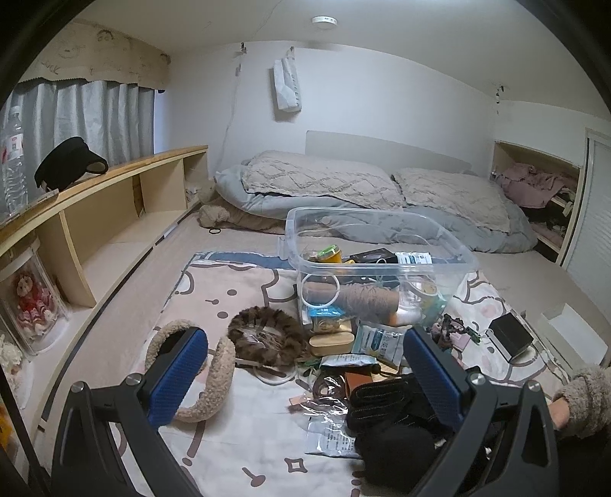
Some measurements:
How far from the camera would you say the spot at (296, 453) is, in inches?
9.8
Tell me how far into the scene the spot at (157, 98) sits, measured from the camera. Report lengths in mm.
940
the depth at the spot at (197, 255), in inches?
27.4
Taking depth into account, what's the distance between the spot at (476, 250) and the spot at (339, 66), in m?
1.213
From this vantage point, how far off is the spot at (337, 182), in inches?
36.5
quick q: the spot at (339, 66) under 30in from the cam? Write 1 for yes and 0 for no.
0
